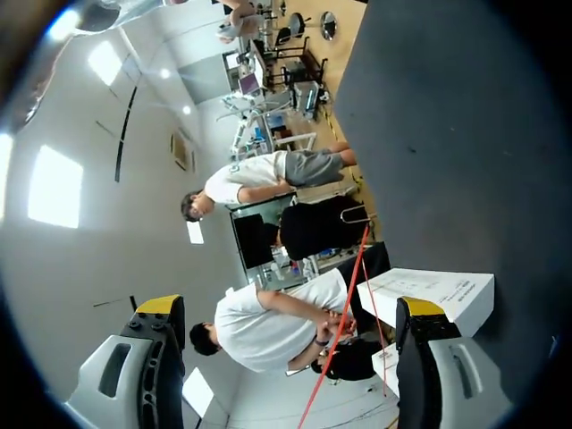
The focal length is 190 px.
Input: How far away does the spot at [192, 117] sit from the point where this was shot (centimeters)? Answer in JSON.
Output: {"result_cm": 420.2}
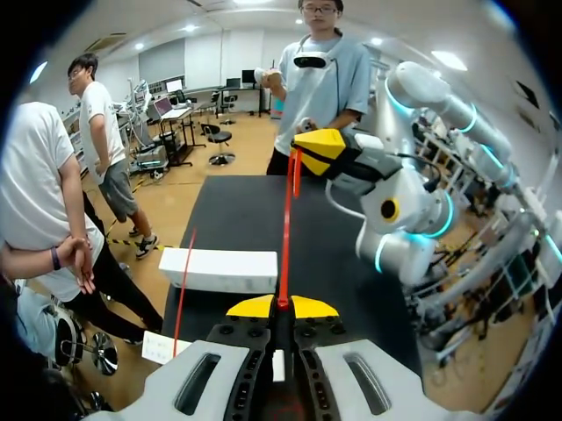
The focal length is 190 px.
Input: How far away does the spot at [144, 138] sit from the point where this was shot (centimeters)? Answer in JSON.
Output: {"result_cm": 191.8}
